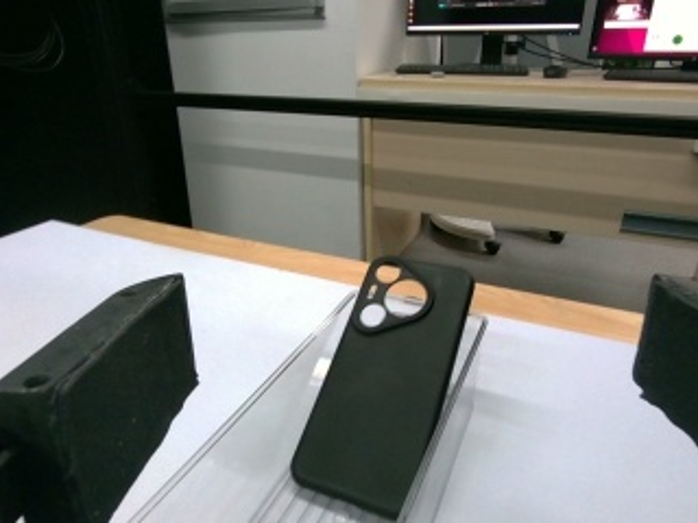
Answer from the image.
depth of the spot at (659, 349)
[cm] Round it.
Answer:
About 9 cm.
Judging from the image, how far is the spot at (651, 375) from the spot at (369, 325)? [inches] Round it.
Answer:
I'd say 9 in.
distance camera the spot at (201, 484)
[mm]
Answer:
Somewhere near 218 mm.
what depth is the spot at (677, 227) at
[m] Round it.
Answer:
1.25 m.
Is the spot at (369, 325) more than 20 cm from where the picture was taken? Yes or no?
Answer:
Yes.
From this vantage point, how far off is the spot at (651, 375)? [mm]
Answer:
The spot at (651, 375) sits about 88 mm away.
